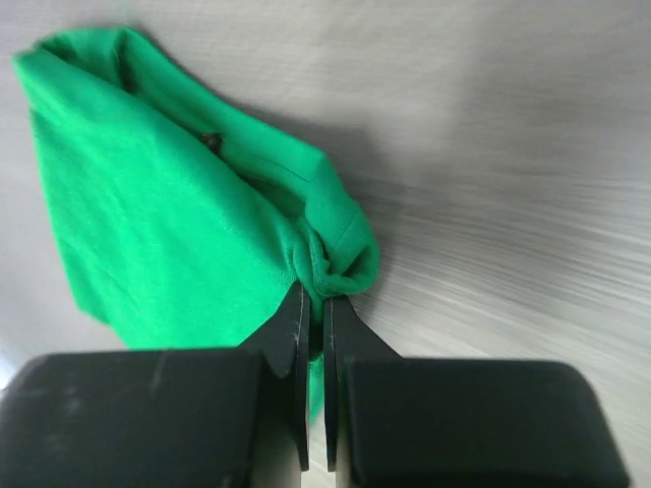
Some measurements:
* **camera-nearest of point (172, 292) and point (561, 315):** point (561, 315)
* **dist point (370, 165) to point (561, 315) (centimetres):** 8.4
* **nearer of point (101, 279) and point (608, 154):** point (608, 154)
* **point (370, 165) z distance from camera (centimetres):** 15.0
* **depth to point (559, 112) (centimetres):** 11.1
